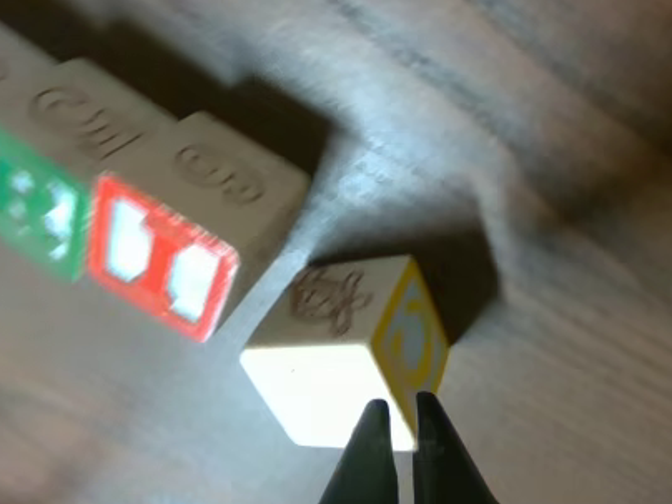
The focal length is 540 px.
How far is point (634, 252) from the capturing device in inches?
3.85

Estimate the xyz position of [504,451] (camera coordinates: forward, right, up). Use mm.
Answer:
(145, 47, -55)

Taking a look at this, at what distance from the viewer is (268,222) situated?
0.106m

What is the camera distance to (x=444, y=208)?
0.109 meters

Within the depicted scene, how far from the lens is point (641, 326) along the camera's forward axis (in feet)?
0.349

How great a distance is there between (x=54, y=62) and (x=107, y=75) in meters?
0.012

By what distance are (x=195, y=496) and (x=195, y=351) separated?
0.102 metres

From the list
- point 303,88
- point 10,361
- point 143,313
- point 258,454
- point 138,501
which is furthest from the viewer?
point 138,501

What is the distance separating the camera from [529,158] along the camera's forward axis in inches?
3.77

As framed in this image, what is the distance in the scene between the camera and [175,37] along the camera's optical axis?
0.366ft

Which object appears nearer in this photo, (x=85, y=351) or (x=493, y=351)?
(x=493, y=351)

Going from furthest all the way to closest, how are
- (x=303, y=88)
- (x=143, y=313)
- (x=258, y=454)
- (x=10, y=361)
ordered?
(x=10, y=361) → (x=258, y=454) → (x=143, y=313) → (x=303, y=88)

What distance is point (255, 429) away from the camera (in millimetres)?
190

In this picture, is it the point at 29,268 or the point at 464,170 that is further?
the point at 29,268

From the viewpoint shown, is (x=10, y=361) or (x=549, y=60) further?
(x=10, y=361)

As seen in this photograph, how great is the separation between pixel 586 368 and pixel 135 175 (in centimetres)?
10.3

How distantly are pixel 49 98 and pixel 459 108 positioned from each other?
0.272ft

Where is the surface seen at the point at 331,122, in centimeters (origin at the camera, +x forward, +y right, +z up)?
(10.8, -0.1, 2.6)

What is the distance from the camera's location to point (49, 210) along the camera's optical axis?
0.111 metres

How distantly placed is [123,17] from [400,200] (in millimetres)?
68

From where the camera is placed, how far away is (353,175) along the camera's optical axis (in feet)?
0.372

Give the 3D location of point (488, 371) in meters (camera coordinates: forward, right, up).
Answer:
(0.131, 0.038, -0.029)

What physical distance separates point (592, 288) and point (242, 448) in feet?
0.470
